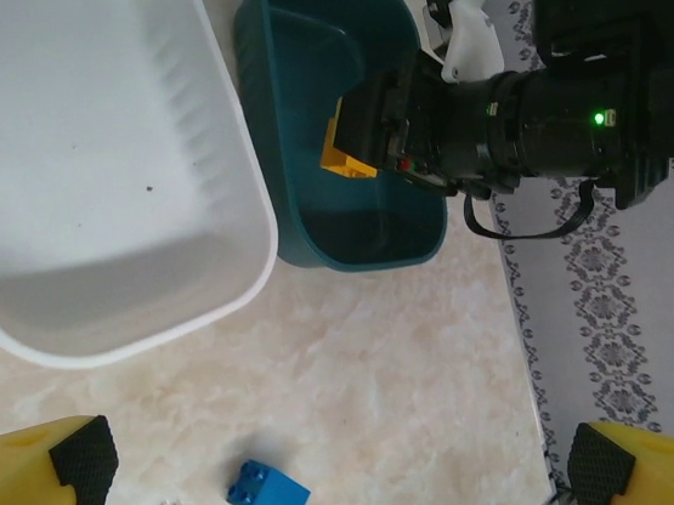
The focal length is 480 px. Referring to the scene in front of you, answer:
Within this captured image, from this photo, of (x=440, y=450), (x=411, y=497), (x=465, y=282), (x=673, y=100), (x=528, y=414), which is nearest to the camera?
(x=673, y=100)

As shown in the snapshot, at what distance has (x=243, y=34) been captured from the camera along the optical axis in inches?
13.95

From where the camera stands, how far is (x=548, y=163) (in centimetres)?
24.0

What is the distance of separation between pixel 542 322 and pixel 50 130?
0.59m

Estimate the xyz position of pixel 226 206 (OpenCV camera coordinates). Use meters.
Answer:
(-0.074, -0.030, 0.321)

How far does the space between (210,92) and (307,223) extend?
132 millimetres

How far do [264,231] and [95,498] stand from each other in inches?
8.69

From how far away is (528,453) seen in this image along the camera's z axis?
21.82 inches

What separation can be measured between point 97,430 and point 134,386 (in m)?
0.23

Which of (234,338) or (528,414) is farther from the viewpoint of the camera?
(528,414)

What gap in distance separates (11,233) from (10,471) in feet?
0.79

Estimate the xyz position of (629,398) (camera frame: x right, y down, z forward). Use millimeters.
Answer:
(356, 178, 568)

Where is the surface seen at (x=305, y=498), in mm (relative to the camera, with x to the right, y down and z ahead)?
(-22, 169, 320)

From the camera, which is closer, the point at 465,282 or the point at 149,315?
the point at 149,315

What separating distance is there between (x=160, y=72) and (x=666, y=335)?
57.4 centimetres

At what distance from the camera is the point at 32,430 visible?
0.08 metres

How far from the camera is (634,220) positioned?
0.54m

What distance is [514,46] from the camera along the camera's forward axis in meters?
0.61

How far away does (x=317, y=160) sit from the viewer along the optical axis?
0.41 metres

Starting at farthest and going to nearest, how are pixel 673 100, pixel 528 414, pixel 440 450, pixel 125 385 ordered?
1. pixel 528 414
2. pixel 440 450
3. pixel 125 385
4. pixel 673 100

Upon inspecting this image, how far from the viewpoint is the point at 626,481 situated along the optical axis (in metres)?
0.08

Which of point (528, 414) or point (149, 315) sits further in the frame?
point (528, 414)

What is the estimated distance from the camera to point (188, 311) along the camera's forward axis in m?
0.28
